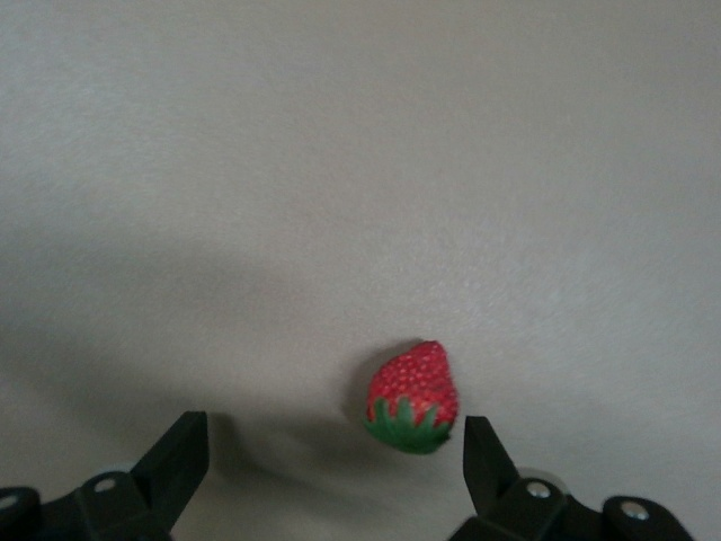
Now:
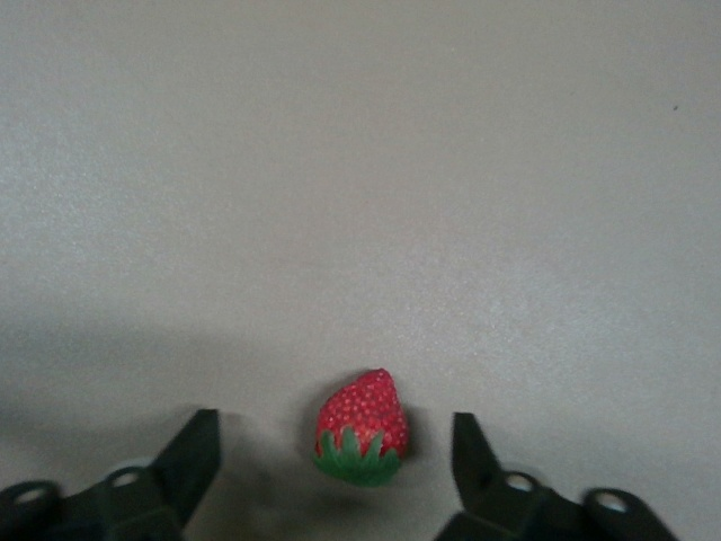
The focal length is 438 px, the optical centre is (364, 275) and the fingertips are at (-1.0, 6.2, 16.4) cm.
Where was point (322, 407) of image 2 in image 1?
[376, 373]
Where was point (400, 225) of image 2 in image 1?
[471, 200]
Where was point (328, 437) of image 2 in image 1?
[383, 405]
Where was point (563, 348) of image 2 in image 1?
[615, 344]
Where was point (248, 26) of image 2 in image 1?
out of view
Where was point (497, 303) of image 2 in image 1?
[556, 291]
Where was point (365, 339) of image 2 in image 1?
[421, 310]
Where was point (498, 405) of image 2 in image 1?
[541, 391]
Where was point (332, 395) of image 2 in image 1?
[386, 362]
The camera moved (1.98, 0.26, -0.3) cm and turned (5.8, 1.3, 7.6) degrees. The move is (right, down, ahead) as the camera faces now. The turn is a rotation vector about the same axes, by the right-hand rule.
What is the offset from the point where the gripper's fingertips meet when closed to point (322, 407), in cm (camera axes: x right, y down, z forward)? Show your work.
Same point in image 1: (376, 373)
Lens distortion: small
Without the rotation = (376, 373) rotated by (-5.8, -1.3, -7.6) degrees = (382, 419)
Shift in x = 382 - 322 = 60 px
Pixels from centre = 382 - 364 = 18 px
Depth = (focal length · move right - pixels from centre · move ahead) / shift = (438 · 1.98 - 18 · (-0.3)) / 60 = (867.24 - (-5.4)) / 60 = 872.64 / 60 = 14.5 cm
Right of the camera = (x - centre x) · depth / focal length = (322 - 364) · 14.5 / 438 = -1.4 cm
Down from the camera = (y - centre y) · depth / focal length = (407 - 275) · 14.5 / 438 = 4.4 cm
Offset = (right, down, depth) - fingertips = (-1.4, 4.4, 14.5) - (-1.0, 6.2, 16.4) = (-0.4, -1.8, -1.9) cm
Between the fingers? no
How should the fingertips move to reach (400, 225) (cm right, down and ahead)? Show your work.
Same point in image 1: (471, 200)
Lens distortion: small
Without the rotation = (471, 200) rotated by (-5.8, -1.3, -7.6) degrees = (451, 233)
Shift in x = 451 - 400 = 51 px
Pixels from centre = 451 - 364 = 87 px
Depth = (focal length · move right - pixels from centre · move ahead) / shift = (438 · 1.98 - 87 · (-0.3)) / 51 = (867.24 - (-26.1)) / 51 = 893.34 / 51 = 17.5 cm
Right of the camera = (x - centre x) · depth / focal length = (400 - 364) · 17.5 / 438 = 1.4 cm
Down from the camera = (y - centre y) · depth / focal length = (225 - 275) · 17.5 / 438 = -2.0 cm
Offset = (right, down, depth) - fingertips = (1.4, -2.0, 17.5) - (-1.0, 6.2, 16.4) = (2.4, -8.2, 1.1) cm
Between the fingers? no
